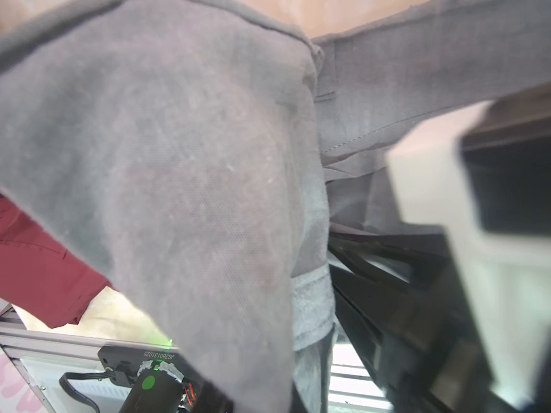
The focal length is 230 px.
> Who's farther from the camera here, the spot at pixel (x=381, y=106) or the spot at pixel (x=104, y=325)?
the spot at pixel (x=104, y=325)
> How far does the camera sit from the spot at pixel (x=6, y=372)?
13.5 in
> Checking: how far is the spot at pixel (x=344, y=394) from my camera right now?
11.0 in
